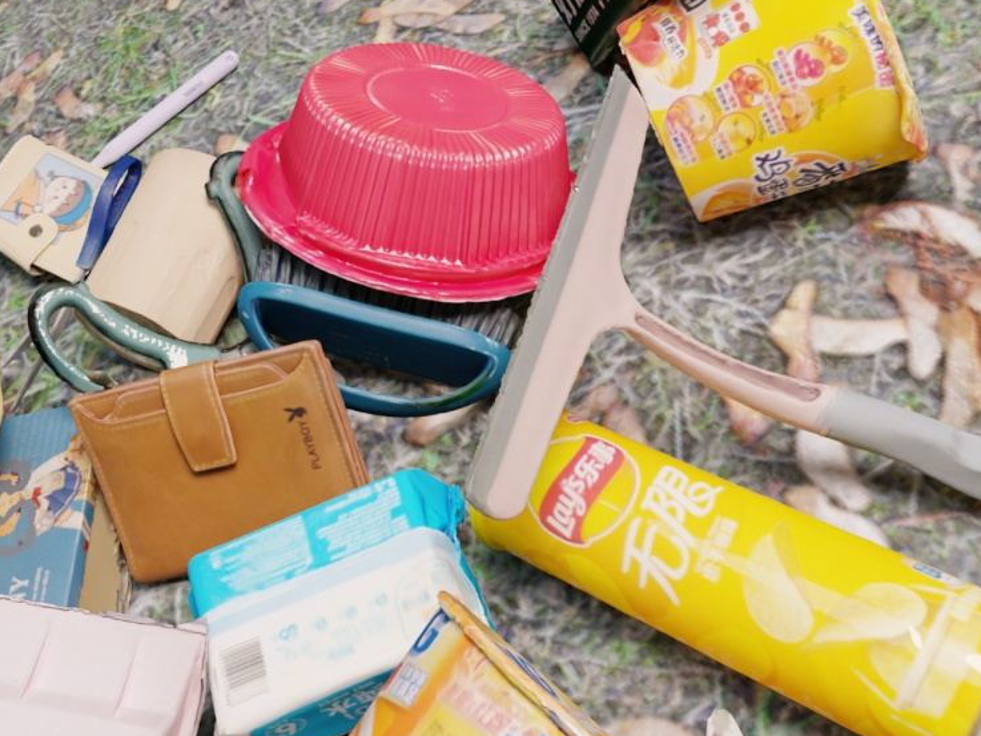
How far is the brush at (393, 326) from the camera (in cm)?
61.2
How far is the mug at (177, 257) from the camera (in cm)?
69.5
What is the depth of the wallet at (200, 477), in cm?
59.2
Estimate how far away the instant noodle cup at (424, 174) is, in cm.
63.4
